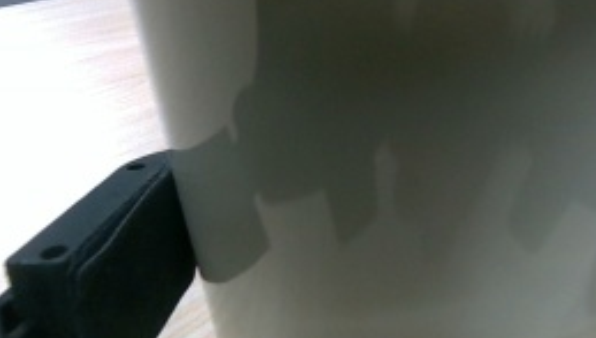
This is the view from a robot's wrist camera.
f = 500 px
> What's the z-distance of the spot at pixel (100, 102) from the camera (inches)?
10.9 inches
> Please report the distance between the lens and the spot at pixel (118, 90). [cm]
28.4 centimeters
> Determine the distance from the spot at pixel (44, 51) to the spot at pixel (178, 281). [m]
0.287 meters
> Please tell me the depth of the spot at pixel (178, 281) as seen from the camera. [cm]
8.8 centimeters
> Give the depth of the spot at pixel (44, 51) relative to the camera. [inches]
12.8 inches
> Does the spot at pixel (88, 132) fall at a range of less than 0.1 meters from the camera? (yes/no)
no
